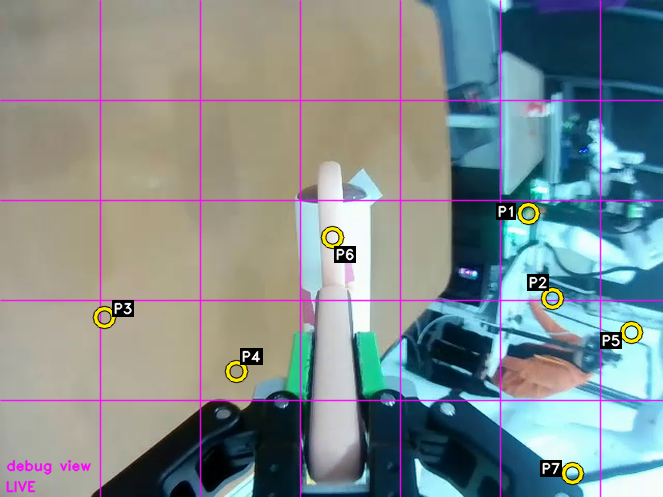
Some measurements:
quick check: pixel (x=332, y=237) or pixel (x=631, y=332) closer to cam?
pixel (x=332, y=237)
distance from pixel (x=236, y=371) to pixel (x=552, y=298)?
about 457.0 centimeters
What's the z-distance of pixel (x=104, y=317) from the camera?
about 25.2 centimeters
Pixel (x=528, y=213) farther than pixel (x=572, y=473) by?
about 132.4 centimeters
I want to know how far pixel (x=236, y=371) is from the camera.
about 37.3 centimeters
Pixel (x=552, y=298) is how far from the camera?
about 398.0 centimeters
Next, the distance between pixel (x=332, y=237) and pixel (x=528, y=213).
about 196.5 centimeters
